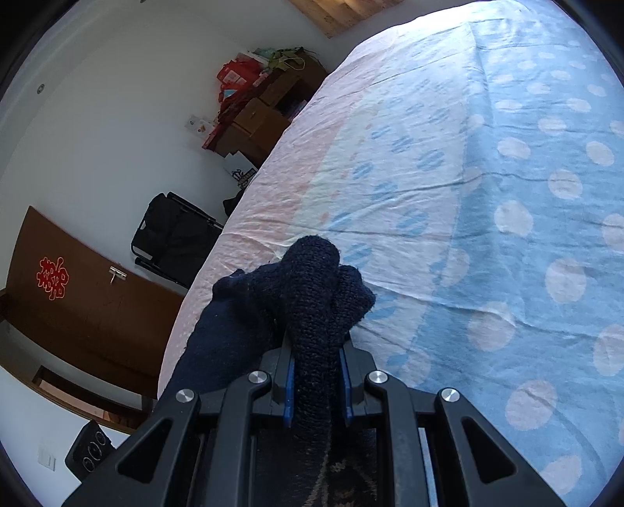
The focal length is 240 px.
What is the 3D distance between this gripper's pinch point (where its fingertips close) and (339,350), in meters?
0.03

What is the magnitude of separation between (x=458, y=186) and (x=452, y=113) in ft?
0.38

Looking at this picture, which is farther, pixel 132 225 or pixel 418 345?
pixel 132 225

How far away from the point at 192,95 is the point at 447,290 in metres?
2.34

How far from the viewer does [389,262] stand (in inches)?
7.05

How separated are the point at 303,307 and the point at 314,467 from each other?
7.7cm

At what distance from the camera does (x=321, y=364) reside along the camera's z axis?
0.304ft

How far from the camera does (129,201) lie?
4.549ft

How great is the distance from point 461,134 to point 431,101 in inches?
3.76

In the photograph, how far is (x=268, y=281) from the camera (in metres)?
0.12

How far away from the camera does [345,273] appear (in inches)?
4.69

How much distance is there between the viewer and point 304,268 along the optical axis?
4.34 inches

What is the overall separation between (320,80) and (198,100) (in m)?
1.07

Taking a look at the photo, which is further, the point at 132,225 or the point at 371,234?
the point at 132,225

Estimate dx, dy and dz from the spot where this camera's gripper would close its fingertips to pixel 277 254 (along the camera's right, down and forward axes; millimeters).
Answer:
(-48, -55, 181)

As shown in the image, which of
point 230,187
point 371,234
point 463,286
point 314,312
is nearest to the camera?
point 314,312

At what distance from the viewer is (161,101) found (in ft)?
4.41

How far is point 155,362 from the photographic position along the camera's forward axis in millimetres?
1521

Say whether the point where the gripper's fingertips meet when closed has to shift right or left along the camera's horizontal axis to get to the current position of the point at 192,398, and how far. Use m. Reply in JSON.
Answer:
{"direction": "left", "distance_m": 0.041}

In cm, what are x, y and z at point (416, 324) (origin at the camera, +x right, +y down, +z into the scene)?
(6.6, 3.6, 14.1)

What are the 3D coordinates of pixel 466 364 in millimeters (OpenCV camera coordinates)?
(85, 53, 106)

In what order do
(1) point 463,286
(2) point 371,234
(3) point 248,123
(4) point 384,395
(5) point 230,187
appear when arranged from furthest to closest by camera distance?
(5) point 230,187 > (3) point 248,123 > (2) point 371,234 > (1) point 463,286 > (4) point 384,395

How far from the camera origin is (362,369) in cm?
8.4

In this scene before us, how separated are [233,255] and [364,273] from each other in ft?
1.01

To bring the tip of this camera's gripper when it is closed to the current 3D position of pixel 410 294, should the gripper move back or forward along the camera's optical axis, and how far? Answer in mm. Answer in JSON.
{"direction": "forward", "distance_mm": 25}

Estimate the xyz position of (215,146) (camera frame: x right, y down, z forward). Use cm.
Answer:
(-78.4, -98.6, 163.3)

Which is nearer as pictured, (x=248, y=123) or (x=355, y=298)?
(x=355, y=298)
